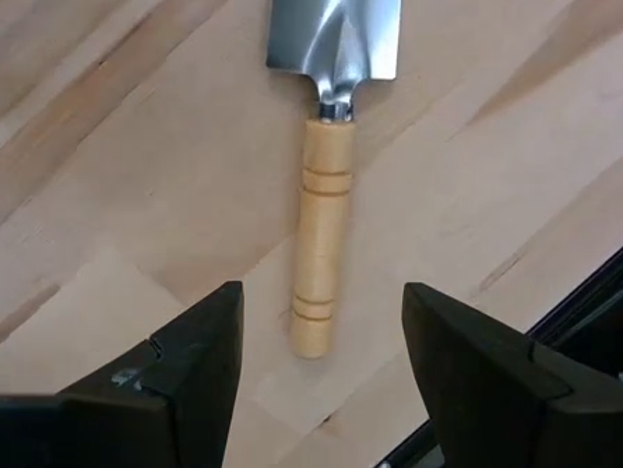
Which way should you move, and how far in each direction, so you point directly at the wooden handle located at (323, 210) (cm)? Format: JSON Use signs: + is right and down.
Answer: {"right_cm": 0.5, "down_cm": -0.6}
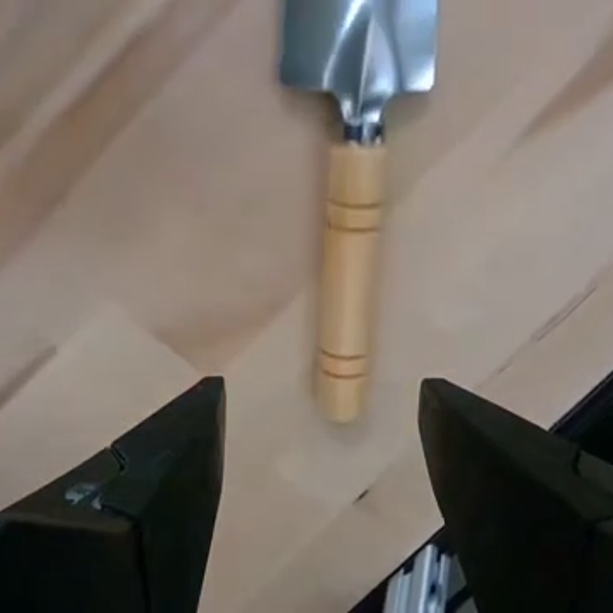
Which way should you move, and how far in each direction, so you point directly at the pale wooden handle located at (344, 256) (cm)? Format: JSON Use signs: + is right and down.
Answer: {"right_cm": 1.3, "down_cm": -1.3}
